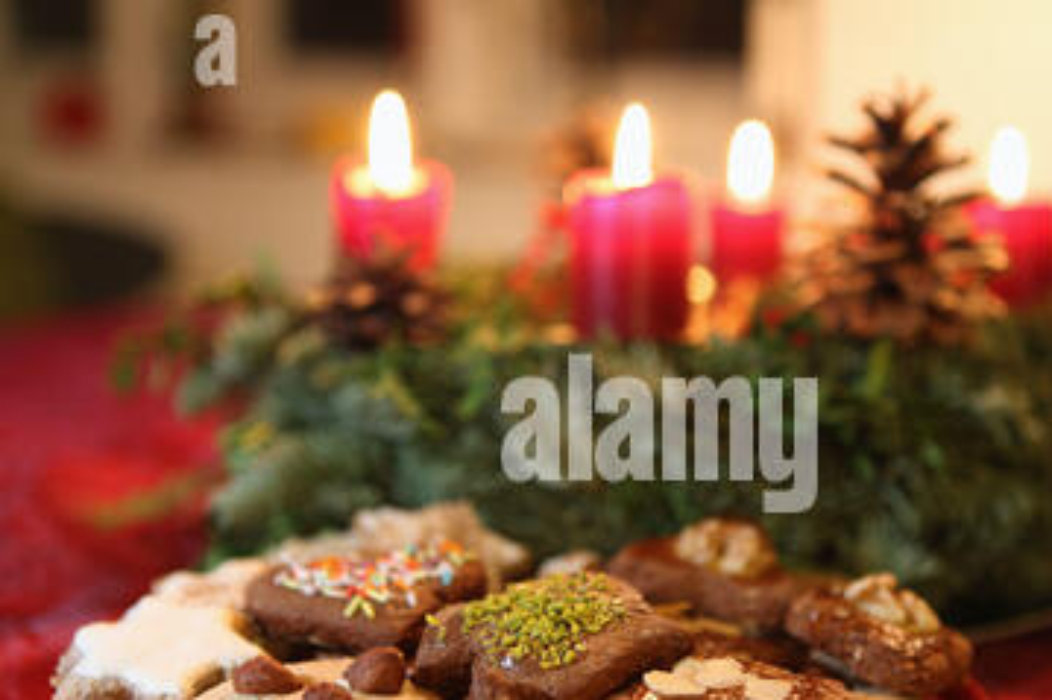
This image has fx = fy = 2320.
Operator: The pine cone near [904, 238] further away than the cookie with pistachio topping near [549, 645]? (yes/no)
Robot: Yes.
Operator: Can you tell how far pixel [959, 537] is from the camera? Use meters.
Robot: Approx. 0.554 m.
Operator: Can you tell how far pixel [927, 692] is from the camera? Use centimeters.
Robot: Approx. 45.3 cm.
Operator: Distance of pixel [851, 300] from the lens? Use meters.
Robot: Approx. 0.561 m.
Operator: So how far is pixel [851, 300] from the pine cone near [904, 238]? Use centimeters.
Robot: Approx. 2.0 cm.
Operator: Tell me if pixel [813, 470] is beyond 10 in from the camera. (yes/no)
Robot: Yes.
